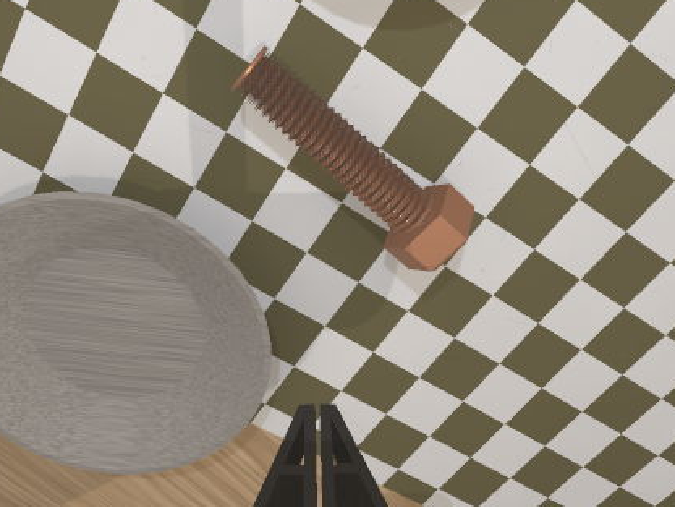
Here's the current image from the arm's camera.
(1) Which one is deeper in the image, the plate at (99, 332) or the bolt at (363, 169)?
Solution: plate
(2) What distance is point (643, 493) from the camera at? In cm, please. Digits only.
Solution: 31.9
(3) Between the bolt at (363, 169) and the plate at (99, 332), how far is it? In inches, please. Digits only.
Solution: 5.7
